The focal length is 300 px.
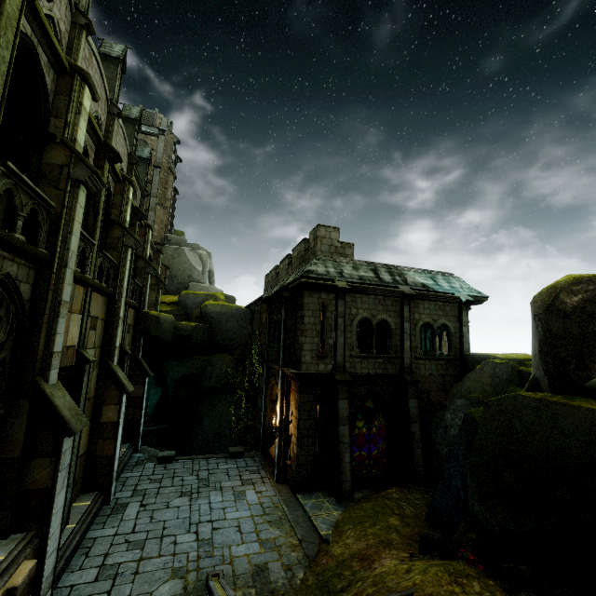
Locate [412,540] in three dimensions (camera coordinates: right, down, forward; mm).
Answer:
(3562, 7575, 9305)

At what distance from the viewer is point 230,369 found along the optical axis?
2398 centimetres

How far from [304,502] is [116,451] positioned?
8.28 metres

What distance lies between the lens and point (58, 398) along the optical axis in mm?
7449

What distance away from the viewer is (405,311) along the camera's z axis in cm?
1562

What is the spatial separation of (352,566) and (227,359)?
1761 centimetres

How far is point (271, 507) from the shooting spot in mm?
12570

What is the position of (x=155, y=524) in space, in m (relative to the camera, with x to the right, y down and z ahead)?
(-5.27, 8.41, 11.05)

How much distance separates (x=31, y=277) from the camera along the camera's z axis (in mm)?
7184

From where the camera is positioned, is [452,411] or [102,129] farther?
[102,129]

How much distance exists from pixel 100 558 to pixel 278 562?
5.58 m

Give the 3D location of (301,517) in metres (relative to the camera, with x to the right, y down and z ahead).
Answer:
(0.13, 8.72, 11.84)

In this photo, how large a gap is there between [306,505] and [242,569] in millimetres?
3813

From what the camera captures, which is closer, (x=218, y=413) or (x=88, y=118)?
(x=88, y=118)

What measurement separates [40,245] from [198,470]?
44.0ft

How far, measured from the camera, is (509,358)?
14758mm

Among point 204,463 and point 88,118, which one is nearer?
point 88,118

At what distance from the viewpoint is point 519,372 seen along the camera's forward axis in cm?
1303

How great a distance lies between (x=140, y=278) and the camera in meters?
19.1

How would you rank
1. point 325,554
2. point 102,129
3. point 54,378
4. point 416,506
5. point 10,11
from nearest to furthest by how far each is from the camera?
point 10,11 < point 54,378 < point 325,554 < point 416,506 < point 102,129

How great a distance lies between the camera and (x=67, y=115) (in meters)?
8.12

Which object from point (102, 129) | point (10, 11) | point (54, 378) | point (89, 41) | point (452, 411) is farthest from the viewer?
point (102, 129)

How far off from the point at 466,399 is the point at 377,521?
639cm
